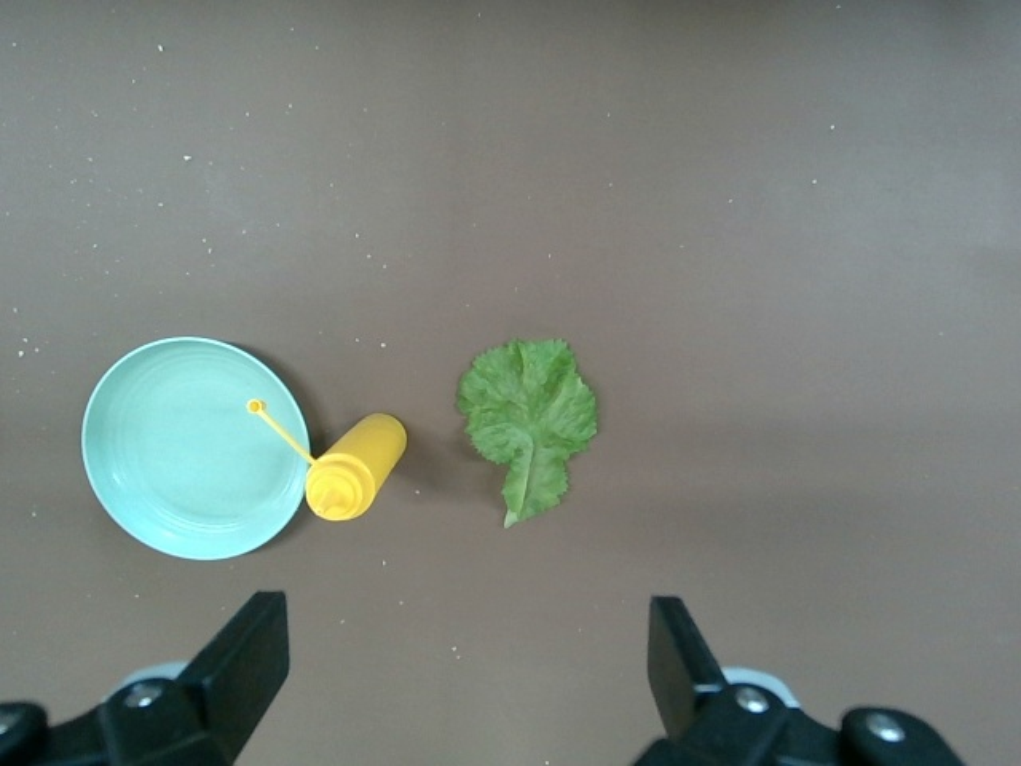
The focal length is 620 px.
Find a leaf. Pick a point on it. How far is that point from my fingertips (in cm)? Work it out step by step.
Where the fingertips would meet: pixel (473, 610), depth: about 16.4 cm
Leaf: pixel (527, 402), depth: about 53.8 cm
Forward = object depth - fingertip depth = 53.8 - 16.4 = 37.4 cm
Right of the fingertips: about 2.2 cm
Down from the fingertips: about -4.5 cm
Straight-line distance = sqrt(forward^2 + right^2 + down^2) = sqrt(37.4^2 + 2.2^2 + (-4.5)^2) = 37.7 cm
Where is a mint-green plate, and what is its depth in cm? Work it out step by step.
Pixel: (185, 469)
Opposite edges: (194, 339), (194, 557)
Size in pixels = 557 - 339 = 218 px
Physical size: about 19.5 cm
Distance = focal length * physical size / size in pixels = 620 * 19.5 / 218 = 55.5 cm
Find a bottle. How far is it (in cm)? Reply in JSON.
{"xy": [345, 479], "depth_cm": 40.4}
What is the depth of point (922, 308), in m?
0.54
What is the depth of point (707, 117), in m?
0.51
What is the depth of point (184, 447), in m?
0.55
